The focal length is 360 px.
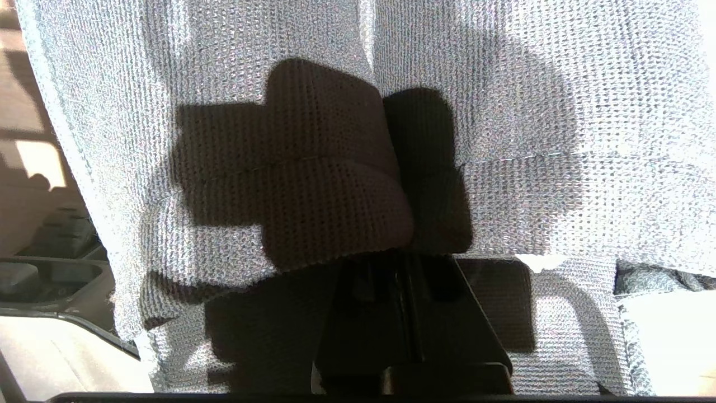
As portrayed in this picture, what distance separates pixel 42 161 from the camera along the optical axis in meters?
0.469

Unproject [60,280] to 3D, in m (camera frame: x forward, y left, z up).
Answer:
(0.297, 0.248, -0.065)

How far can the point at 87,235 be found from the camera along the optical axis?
0.395m

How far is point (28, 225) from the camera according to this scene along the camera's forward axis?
50.3 centimetres

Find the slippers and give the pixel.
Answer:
[503,84]

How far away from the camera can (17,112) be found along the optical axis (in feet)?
1.466

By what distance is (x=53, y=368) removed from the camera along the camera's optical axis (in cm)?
27.1

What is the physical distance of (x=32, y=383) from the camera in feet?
0.913

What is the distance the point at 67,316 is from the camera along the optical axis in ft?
0.838

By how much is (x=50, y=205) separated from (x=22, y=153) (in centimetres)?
7.5

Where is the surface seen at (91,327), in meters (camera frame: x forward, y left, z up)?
(0.258, 0.193, -0.091)

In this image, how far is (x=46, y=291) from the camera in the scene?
0.927 feet
